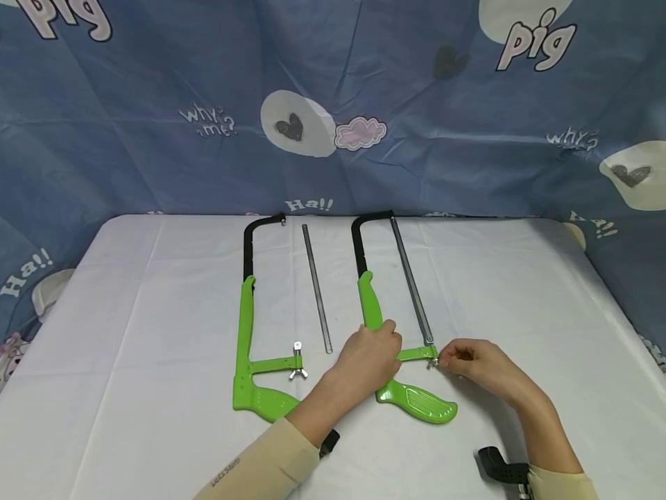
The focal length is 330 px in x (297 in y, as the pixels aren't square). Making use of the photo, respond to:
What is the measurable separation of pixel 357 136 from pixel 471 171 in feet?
0.816

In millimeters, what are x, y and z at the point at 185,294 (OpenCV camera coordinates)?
(-254, 85, 582)

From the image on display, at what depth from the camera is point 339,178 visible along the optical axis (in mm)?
613

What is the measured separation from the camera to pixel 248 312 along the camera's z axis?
56.0 cm

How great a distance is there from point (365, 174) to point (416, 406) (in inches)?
16.44

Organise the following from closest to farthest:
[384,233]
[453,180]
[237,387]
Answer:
1. [237,387]
2. [453,180]
3. [384,233]

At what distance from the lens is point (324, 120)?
490mm

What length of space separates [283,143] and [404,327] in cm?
39.4

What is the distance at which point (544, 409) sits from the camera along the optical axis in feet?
1.273

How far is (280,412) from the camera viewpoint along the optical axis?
0.452 m

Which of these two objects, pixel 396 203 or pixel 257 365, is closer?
pixel 257 365

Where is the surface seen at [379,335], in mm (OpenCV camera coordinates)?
(66, 132, 463)

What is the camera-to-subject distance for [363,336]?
45.9 cm

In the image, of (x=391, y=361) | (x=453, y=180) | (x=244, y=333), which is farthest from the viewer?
(x=453, y=180)

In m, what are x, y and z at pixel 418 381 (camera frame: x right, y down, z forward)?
(0.128, 0.219, 0.494)

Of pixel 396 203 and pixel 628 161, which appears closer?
pixel 628 161

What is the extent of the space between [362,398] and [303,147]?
42.2 cm

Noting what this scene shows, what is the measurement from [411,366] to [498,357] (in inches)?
5.03

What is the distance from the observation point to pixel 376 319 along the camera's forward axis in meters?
0.561

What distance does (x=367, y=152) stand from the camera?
0.547 metres

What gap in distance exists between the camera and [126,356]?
20.18 inches

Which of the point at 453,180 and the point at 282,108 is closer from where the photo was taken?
the point at 282,108

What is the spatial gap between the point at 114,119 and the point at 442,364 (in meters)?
0.662
